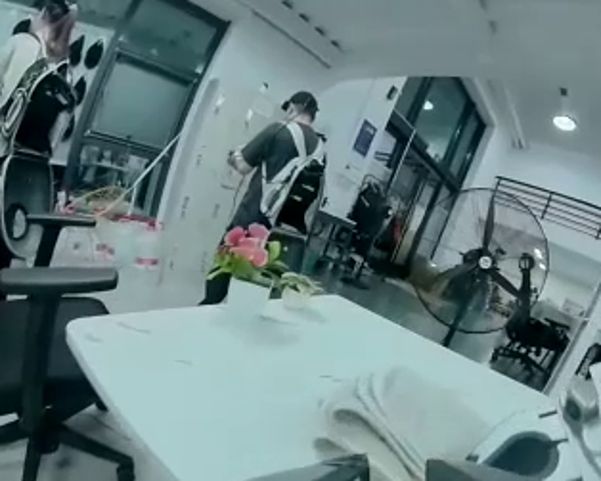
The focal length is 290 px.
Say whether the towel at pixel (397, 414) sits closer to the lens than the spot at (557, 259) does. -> yep
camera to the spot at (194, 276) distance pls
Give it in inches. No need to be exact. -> 110in
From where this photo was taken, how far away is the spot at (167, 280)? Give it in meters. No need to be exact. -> 2.65m
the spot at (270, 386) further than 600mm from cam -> nope
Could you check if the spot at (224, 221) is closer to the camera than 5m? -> yep
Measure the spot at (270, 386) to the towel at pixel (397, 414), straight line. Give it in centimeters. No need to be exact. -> 16cm
